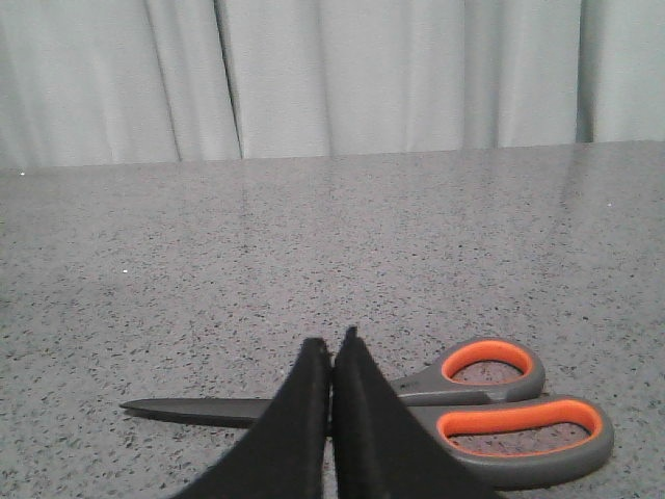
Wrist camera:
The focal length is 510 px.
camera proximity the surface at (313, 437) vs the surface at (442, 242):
The surface at (313, 437)
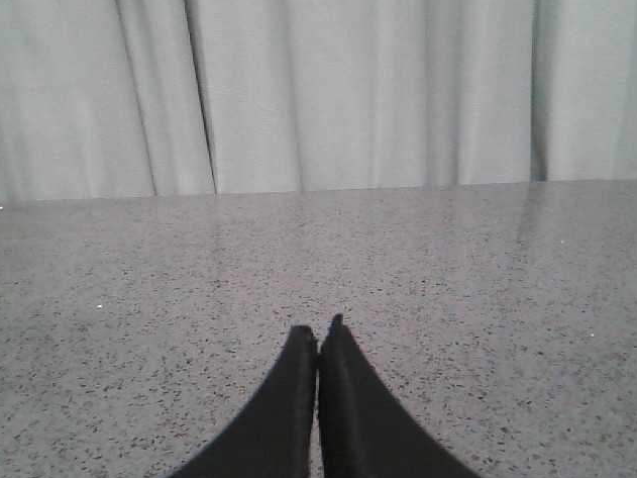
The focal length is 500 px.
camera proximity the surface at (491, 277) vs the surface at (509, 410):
The surface at (509, 410)
